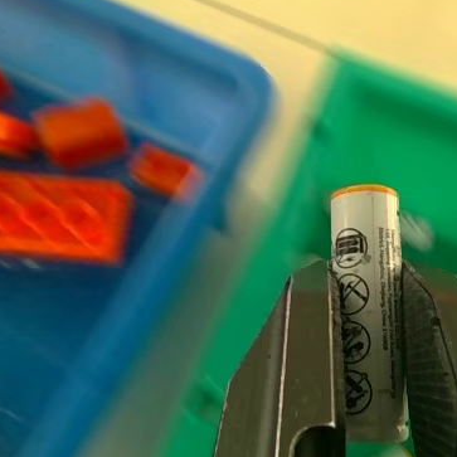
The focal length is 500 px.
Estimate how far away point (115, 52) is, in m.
0.198
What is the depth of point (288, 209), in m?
0.157
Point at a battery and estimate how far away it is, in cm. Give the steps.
Position in the image: (364, 311)
Edge pixels: (364, 185), (373, 442)
Apparent span = sqrt((373 - 364)^2 + (442 - 185)^2) = 257 px
Real span ≈ 4.7 cm
Distance from the camera = focal length * real span / apparent span = 500 * 4.7 / 257 = 9.1 cm
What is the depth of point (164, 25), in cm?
18.2
